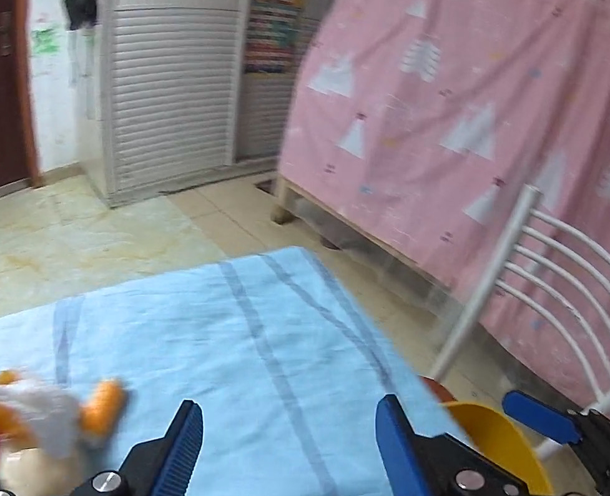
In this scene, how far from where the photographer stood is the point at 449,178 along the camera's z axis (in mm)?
1275

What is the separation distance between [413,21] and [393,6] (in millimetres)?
113

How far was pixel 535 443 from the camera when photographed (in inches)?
42.39

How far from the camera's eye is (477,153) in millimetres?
1201

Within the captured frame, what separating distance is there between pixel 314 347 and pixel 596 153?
3.753 feet

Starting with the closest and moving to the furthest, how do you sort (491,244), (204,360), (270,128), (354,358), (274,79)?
(204,360)
(354,358)
(491,244)
(274,79)
(270,128)

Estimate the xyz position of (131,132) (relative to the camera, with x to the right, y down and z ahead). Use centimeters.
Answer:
(-83.6, -60.1, 170.2)

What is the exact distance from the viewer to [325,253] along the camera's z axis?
1789 mm

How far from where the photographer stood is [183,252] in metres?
1.62

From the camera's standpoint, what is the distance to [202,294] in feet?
1.09

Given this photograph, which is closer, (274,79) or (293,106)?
(293,106)

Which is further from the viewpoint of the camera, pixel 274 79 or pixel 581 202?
pixel 274 79

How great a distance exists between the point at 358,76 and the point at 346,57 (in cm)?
10.7

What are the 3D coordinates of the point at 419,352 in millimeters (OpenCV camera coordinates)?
(435, 380, 1364)

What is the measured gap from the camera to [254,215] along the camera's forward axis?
1.97 meters

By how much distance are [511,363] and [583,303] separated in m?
0.39

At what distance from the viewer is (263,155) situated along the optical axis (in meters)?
2.44

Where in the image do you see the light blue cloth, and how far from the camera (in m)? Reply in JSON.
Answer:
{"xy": [260, 337], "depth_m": 0.309}

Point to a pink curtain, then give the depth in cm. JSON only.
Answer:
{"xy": [503, 93], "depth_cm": 110.3}
